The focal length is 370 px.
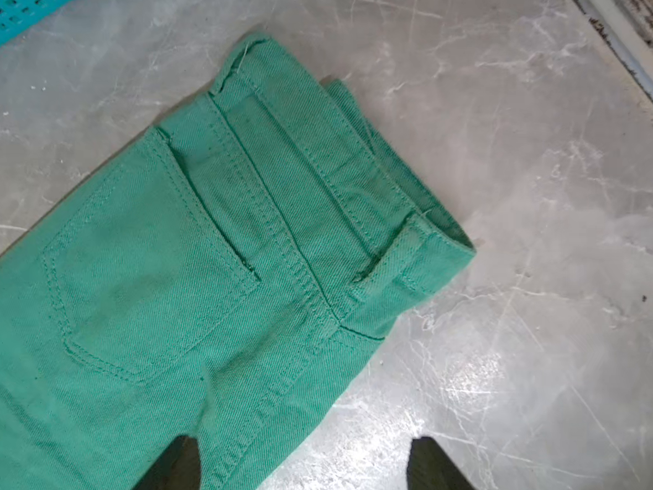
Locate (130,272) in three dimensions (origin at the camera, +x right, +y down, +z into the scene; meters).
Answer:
(-0.140, 0.018, 0.253)

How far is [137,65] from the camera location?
255 mm

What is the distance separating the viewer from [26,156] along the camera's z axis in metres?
0.257

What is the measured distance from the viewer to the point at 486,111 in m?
0.251

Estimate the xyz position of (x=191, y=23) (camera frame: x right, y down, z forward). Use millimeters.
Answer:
(-96, -146, 254)

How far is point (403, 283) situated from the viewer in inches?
8.46

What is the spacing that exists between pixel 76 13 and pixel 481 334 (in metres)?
0.354

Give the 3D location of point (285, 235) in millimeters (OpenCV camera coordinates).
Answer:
(-27, -6, 237)

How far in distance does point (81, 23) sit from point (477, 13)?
0.277 meters

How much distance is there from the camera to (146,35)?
255mm

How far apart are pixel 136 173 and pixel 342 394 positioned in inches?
8.02

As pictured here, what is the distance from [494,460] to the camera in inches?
9.98

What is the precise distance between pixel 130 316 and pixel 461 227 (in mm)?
233

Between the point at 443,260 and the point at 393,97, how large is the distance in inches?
4.25

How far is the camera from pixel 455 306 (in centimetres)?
25.2

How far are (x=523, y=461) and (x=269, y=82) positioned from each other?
0.929 ft

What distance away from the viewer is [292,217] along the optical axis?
238 millimetres

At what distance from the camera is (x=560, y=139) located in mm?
251
